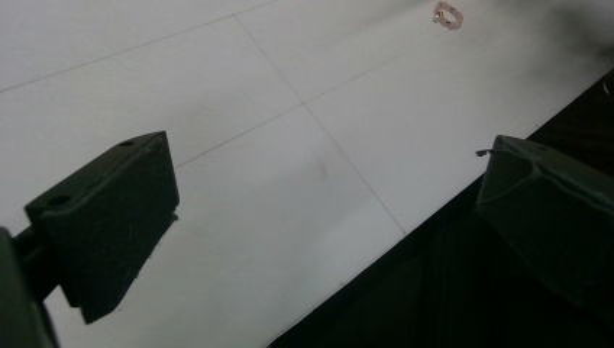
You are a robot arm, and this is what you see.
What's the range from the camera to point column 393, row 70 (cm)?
The depth of point column 393, row 70 is 24.1 centimeters.
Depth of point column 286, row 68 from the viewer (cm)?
The picture puts point column 286, row 68 at a depth of 22.2 centimeters.
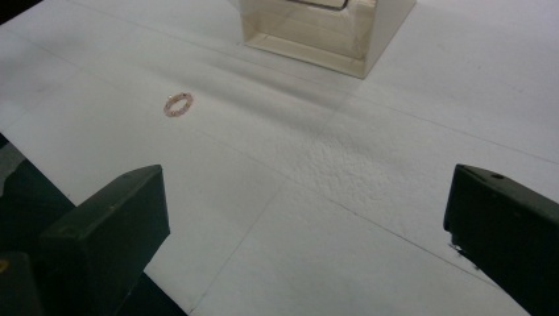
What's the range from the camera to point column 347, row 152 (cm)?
The depth of point column 347, row 152 is 21.5 centimeters.
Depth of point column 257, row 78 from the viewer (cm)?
The picture puts point column 257, row 78 at a depth of 27.7 centimeters.
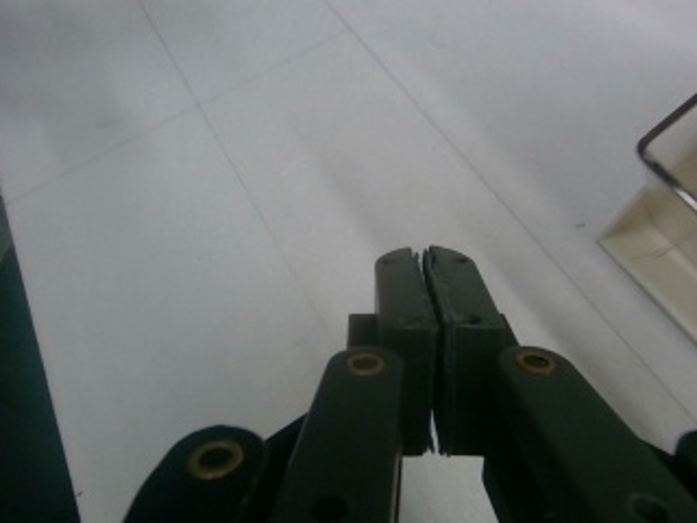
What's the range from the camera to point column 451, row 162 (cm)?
The depth of point column 451, row 162 is 21.1 centimeters.
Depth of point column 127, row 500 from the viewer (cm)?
The picture puts point column 127, row 500 at a depth of 17.5 centimeters.
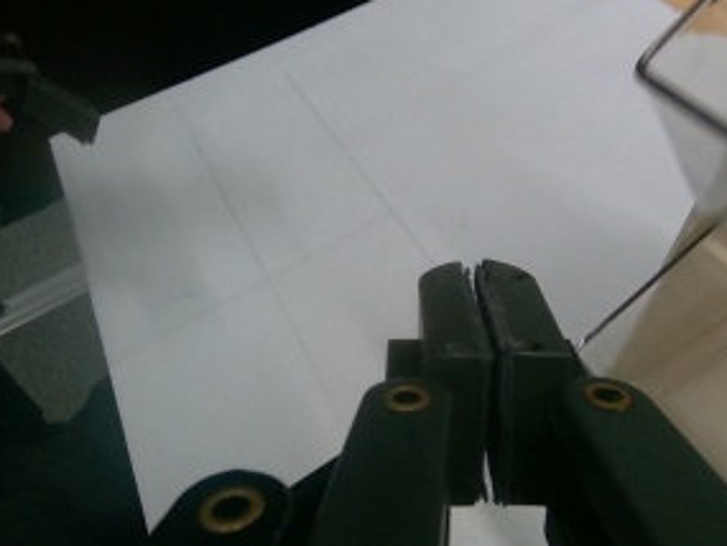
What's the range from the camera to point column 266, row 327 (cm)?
The depth of point column 266, row 327 is 33.8 centimeters.
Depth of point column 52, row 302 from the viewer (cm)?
The picture puts point column 52, row 302 at a depth of 130.5 centimeters.
